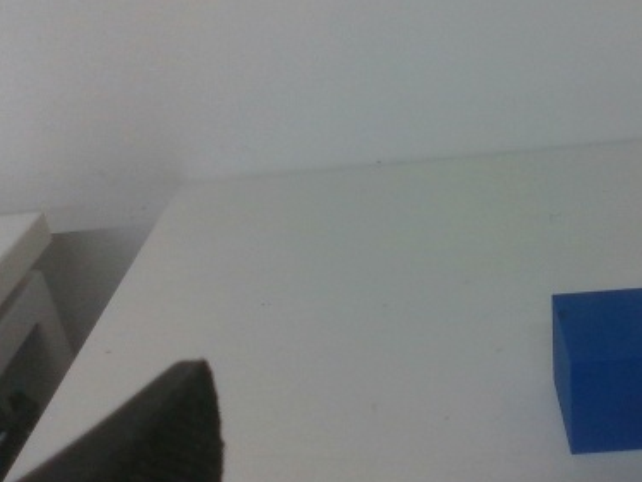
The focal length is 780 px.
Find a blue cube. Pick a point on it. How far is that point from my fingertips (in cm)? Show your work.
Where the fingertips would meet: pixel (462, 412), depth ≈ 11.9 cm
Blue cube: pixel (625, 367), depth ≈ 32.5 cm
Forward = object depth - fingertip depth = 32.5 - 11.9 = 20.6 cm
Right of the fingertips ≈ 7.5 cm
Down from the fingertips ≈ 3.5 cm
Distance = √(forward² + right² + down²) = √(20.6² + 7.5² + 3.5²) = 22.2 cm
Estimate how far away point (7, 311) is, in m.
0.580
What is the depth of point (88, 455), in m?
0.088
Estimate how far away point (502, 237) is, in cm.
53.2
